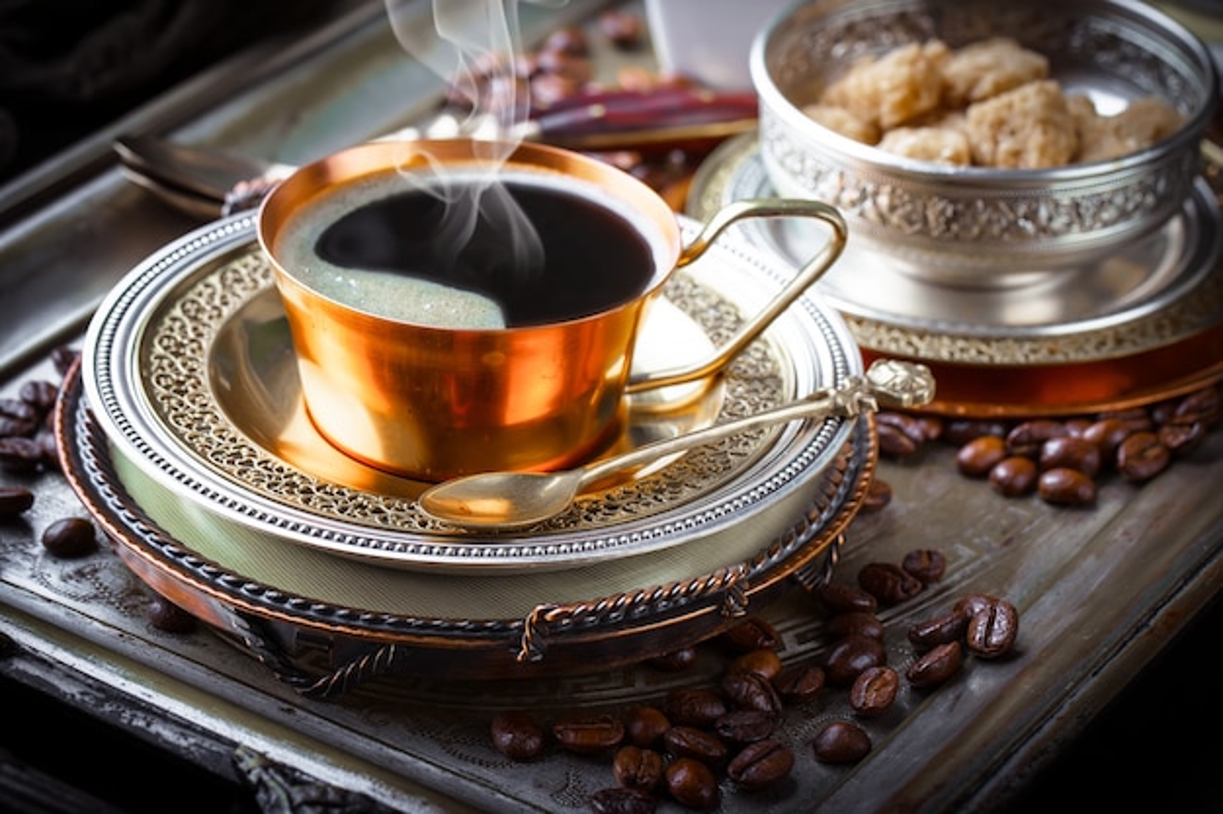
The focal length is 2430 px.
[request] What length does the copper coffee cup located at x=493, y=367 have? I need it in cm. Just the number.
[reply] 10
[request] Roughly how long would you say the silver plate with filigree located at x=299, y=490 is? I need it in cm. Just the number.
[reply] 15
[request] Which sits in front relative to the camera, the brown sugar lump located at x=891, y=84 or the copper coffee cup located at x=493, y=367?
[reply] copper coffee cup
